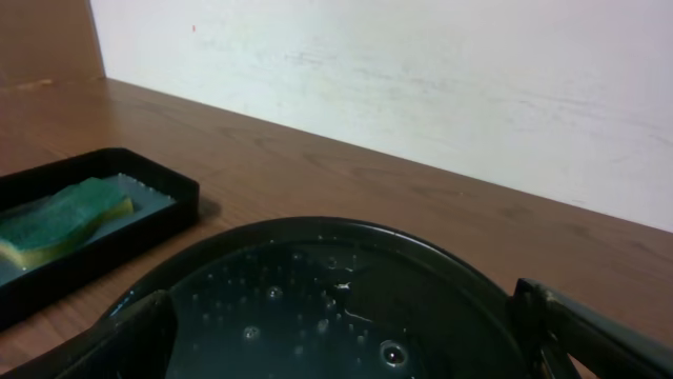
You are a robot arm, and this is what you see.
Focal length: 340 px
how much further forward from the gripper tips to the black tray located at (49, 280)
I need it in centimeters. Around 14.5 centimeters.
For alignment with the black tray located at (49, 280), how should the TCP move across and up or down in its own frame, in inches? 9.1 inches to the left, then 4.4 inches down.
